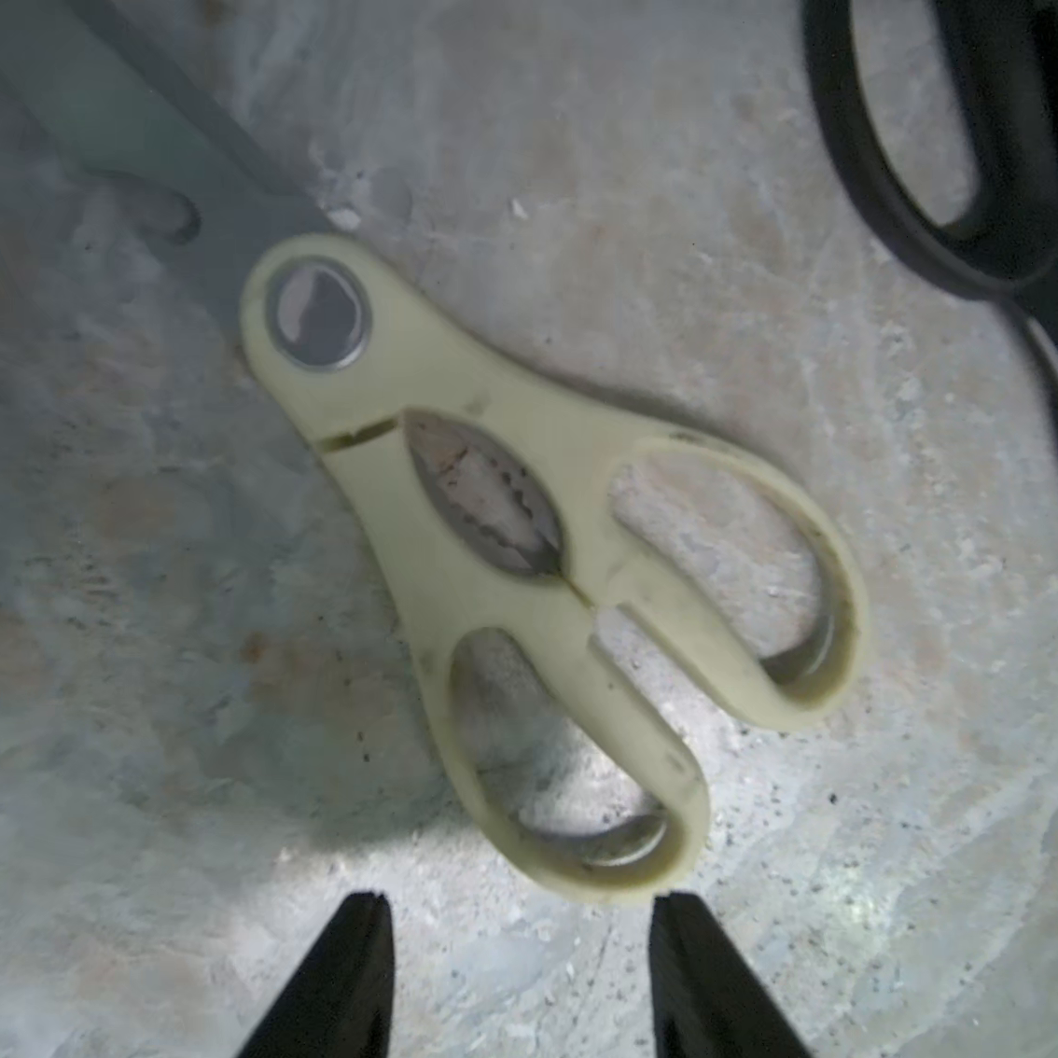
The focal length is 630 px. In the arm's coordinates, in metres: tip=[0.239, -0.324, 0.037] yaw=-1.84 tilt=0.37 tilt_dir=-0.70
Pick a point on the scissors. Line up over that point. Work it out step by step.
Scissors: at (1039, 246)
Spot straight below the gripper: (500, 838)
Error right in the picture ≈ 0.101 m
Error up in the picture ≈ 0.103 m
Picture right, in the arm's axes = (cos(yaw), sin(yaw)) = (cos(-1.84), sin(-1.84)) = (-0.266, -0.964)
Picture up, in the arm's axes = (-sin(yaw), cos(yaw)) = (0.964, -0.266)
Move = error right × picture right + error up × picture up = 0.101 × (-0.266, -0.964) + 0.103 × (0.964, -0.266) = (0.072, -0.125) m
Target = tip + move = (0.239, -0.324) + (0.072, -0.125) = (0.311, -0.449) m
Distance to move = √(0.072² + (-0.125)²) = 0.144 m
Already lined up (within 0.02 m)? 0.144 ≥ 0.02, so no
